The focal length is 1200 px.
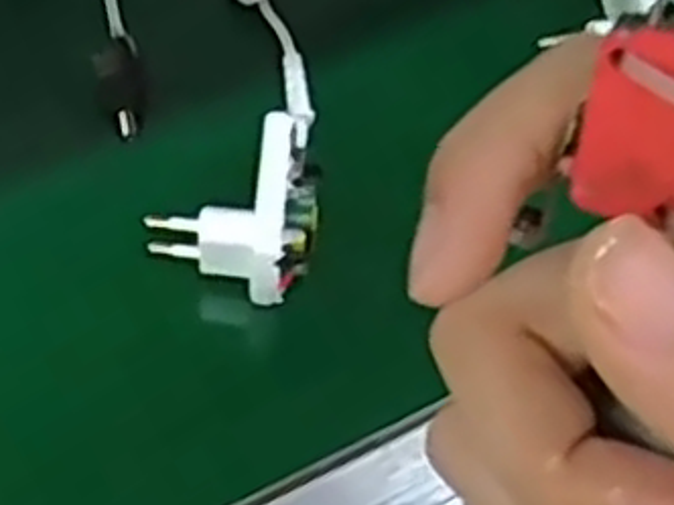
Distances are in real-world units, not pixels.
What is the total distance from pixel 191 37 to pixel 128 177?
2.71 inches

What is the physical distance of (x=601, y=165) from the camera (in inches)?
6.92

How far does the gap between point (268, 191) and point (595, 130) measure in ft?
0.772

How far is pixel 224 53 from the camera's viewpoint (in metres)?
0.507

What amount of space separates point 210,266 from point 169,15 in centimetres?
14.8

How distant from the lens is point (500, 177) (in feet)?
0.589

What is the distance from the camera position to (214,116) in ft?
1.695

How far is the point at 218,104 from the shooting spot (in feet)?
1.689

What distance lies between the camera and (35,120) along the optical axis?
0.524 metres

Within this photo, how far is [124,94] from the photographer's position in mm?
452

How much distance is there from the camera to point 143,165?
1.723ft

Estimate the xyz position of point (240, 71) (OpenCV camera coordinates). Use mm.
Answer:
(-42, -77, 508)

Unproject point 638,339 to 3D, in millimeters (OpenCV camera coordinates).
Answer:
(37, 11, 160)

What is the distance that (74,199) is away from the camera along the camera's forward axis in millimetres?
528

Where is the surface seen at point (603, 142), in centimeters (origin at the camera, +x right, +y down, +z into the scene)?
(3.6, -1.6, 17.4)
